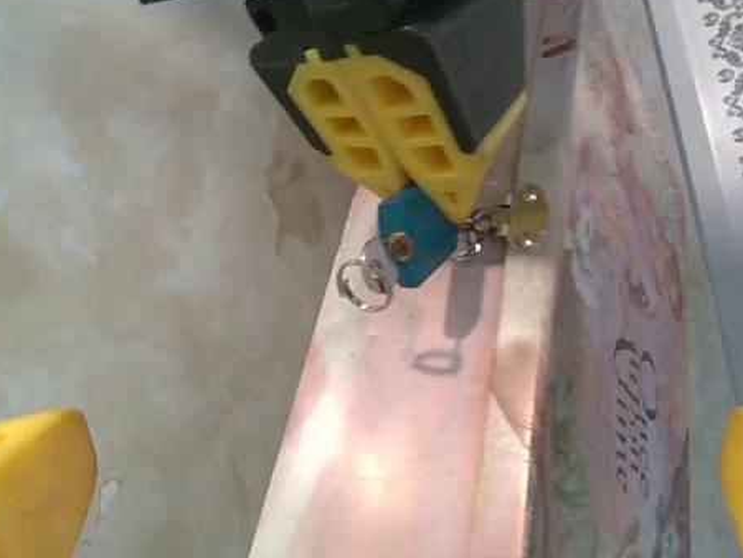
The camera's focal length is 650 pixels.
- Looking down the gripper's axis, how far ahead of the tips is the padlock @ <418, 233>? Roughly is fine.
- 8 cm
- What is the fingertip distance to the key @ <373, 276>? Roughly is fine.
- 7 cm
